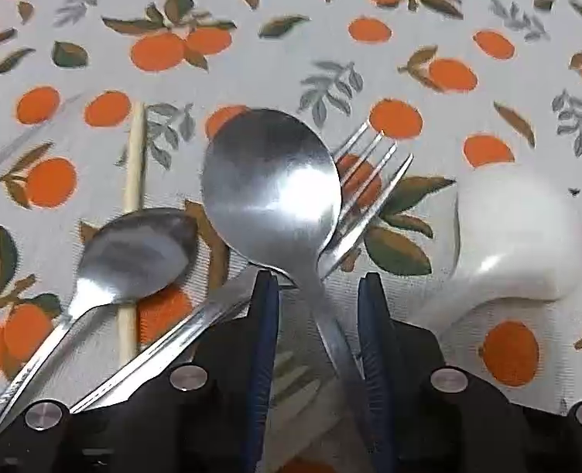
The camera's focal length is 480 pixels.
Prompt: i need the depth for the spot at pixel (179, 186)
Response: It's 162 millimeters away.

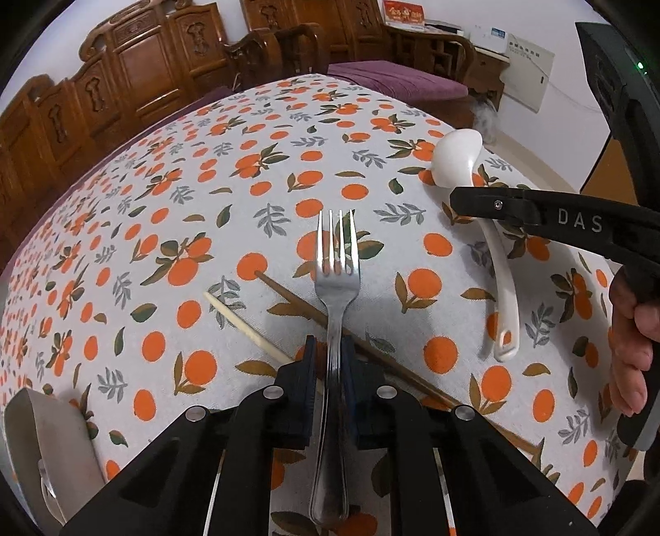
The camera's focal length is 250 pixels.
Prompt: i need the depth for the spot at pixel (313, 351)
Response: It's 108 millimeters away.

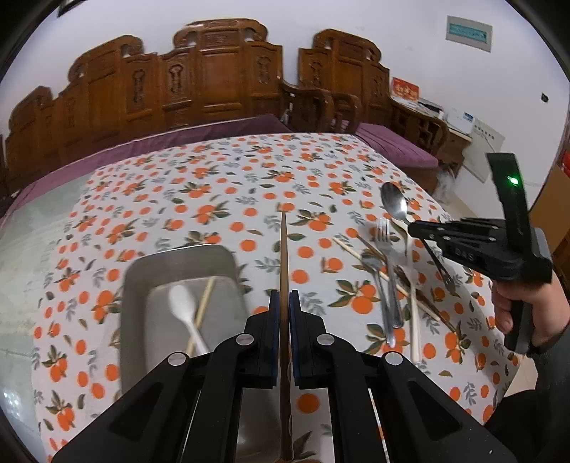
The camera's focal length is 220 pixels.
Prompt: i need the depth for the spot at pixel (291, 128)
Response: It's 967 millimeters away.

